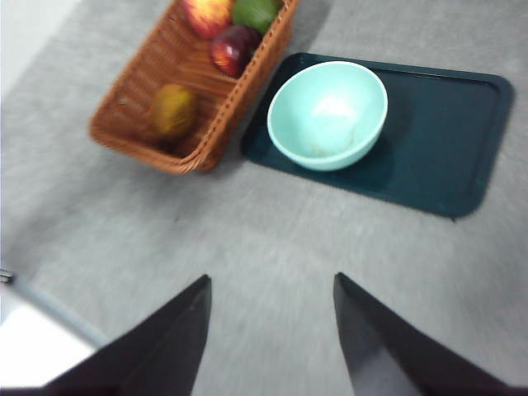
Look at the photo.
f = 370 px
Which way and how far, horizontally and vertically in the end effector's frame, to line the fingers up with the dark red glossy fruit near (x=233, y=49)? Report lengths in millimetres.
45 mm left, 76 mm up
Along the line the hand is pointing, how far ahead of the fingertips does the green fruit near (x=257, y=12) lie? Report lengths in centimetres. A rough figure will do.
about 41 cm
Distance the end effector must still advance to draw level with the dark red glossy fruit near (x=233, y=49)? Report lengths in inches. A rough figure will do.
about 15 in
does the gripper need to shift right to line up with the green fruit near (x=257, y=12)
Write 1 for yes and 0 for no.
0
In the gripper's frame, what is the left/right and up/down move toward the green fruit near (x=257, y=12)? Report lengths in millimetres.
16 mm left, 118 mm up
